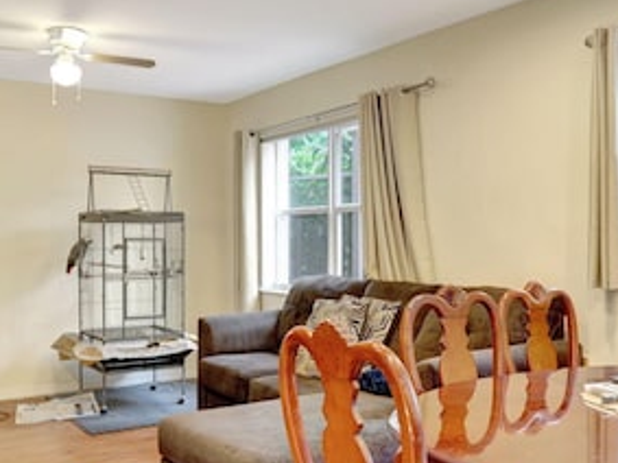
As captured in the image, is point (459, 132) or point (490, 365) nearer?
point (490, 365)

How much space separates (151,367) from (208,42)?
8.11 ft

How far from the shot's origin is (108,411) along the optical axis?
5130 millimetres

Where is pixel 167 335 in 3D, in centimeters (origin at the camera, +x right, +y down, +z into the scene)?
(-110, 80, 554)

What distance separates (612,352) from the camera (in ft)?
11.0

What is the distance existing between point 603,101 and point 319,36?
73.9 inches

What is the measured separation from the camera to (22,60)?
16.1ft

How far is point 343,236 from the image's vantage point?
535cm

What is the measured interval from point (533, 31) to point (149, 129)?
354cm

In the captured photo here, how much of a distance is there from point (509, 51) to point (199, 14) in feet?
5.63

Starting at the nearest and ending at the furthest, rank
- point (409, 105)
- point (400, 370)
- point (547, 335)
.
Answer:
point (400, 370)
point (547, 335)
point (409, 105)

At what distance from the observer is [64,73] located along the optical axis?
3824mm

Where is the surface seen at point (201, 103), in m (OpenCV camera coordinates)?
(-0.97, -1.15, 6.46)

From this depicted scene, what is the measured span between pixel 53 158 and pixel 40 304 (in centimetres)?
117

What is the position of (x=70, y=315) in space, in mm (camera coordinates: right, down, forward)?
(-1942, 686, 5837)

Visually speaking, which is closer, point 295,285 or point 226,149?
point 295,285

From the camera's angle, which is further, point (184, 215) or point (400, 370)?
point (184, 215)

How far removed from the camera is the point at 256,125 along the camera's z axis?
6121 mm

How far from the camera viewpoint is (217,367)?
4404 millimetres

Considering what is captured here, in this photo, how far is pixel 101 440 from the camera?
4450 millimetres

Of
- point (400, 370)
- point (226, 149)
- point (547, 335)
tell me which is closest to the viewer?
point (400, 370)

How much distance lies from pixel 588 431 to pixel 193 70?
4.30m

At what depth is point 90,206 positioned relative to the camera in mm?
5907
